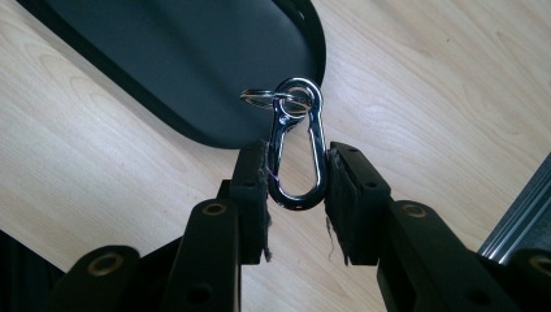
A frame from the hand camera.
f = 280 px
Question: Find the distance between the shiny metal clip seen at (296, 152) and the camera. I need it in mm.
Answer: 263 millimeters

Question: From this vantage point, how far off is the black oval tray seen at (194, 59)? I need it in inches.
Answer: 9.9 inches

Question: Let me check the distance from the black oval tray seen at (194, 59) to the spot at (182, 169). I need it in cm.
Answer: 9.9 centimeters

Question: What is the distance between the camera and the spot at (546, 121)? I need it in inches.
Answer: 11.4 inches

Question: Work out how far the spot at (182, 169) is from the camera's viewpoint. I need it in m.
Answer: 0.253 meters

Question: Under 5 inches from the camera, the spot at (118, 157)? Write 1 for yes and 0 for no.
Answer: 0

